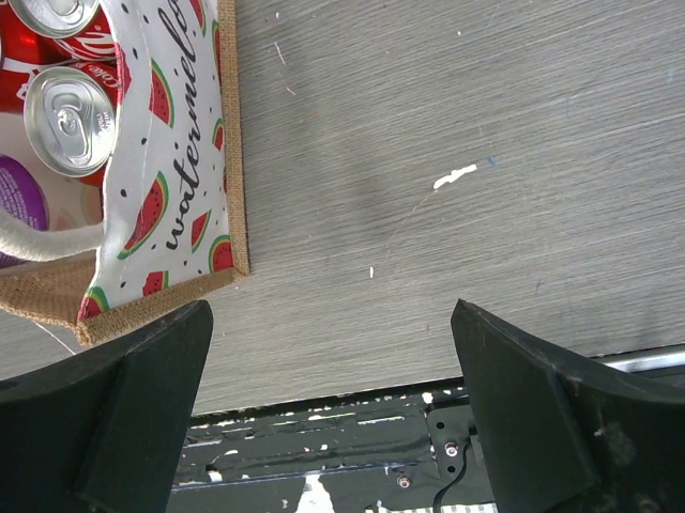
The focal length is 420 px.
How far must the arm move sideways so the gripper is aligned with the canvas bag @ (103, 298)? Left 0.105m.
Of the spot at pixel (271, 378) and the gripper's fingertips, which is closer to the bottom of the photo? The spot at pixel (271, 378).
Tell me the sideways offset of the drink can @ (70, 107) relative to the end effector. Left 0.132m.
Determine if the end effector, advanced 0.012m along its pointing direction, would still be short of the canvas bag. Yes.
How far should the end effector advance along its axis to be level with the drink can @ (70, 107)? Approx. 0.111m.
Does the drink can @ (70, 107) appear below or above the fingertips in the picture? Above.
